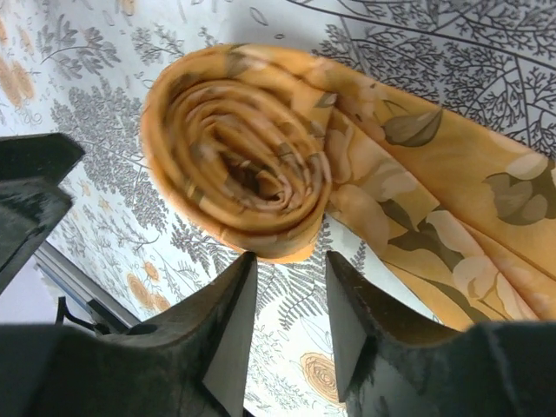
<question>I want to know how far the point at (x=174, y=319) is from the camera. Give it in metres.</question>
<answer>0.082</answer>
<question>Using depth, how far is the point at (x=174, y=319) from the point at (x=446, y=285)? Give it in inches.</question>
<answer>3.6</answer>
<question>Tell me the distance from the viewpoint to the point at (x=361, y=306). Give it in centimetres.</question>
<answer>8.8</answer>
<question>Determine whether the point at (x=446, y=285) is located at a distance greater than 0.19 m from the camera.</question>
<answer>No.</answer>
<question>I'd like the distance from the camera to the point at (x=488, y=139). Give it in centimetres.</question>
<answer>10.2</answer>
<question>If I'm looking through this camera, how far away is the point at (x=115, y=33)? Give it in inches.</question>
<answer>7.9</answer>
